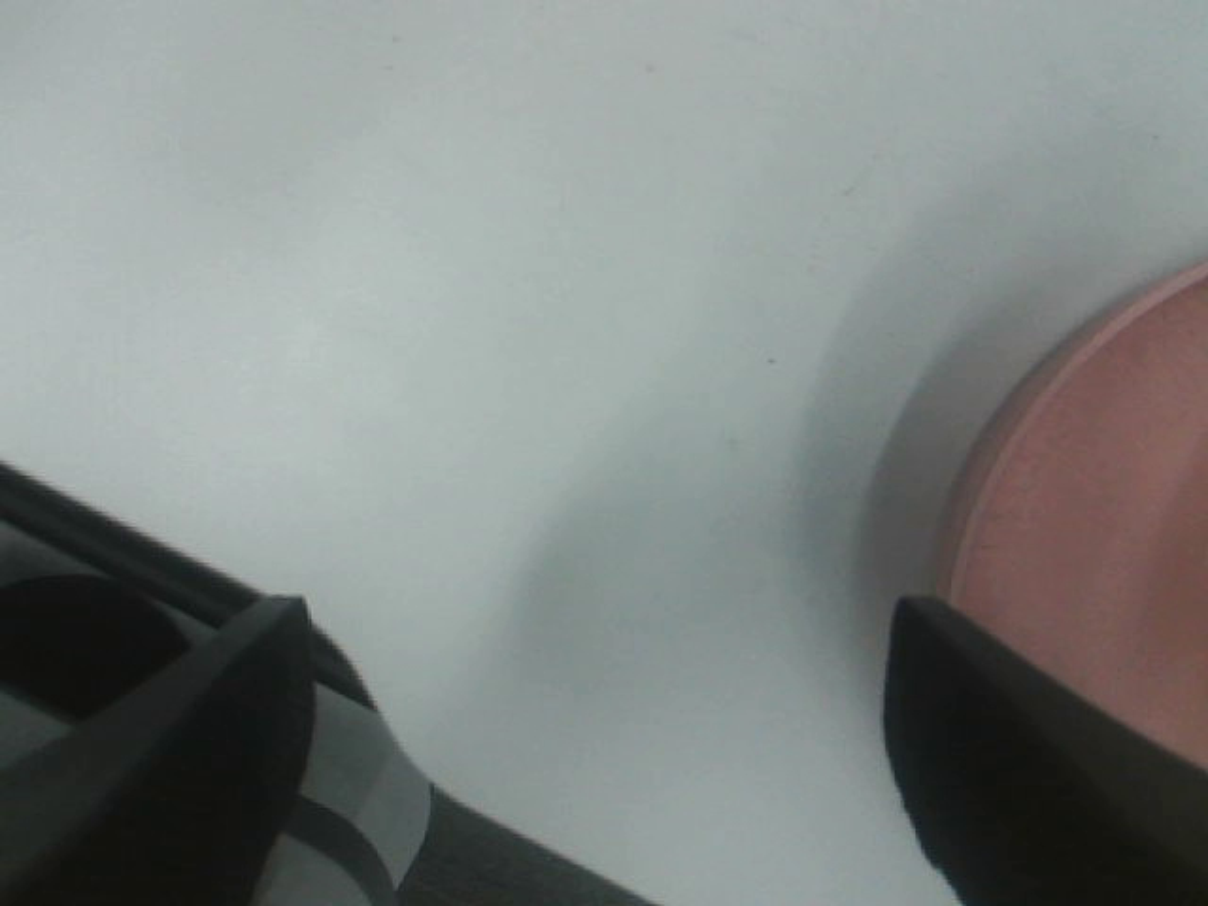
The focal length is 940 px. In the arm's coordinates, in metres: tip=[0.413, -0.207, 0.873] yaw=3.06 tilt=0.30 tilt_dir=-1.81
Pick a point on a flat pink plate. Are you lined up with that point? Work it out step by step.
Flat pink plate: at (1095, 512)
Spot straight below the gripper: (571, 504)
Error right in the picture ≈ 0.136 m
Error up in the picture ≈ -0.002 m
Picture right, in the arm's axes = (cos(yaw), sin(yaw)) = (cos(3.06), sin(3.06)) = (-0.997, 0.082)
Picture up, in the arm's axes = (-sin(yaw), cos(yaw)) = (-0.082, -0.997)
Move = error right × picture right + error up × picture up = 0.136 × (-0.997, 0.082) + (-0.002) × (-0.082, -0.997) = (-0.135, 0.013) m
Goal = tip + move = (0.413, -0.207) + (-0.135, 0.013) = (0.278, -0.194) m
Distance to move = √((-0.135)² + 0.013²) = 0.136 m
Lined up (within 0.02 m)? 0.136 ≥ 0.02, so no
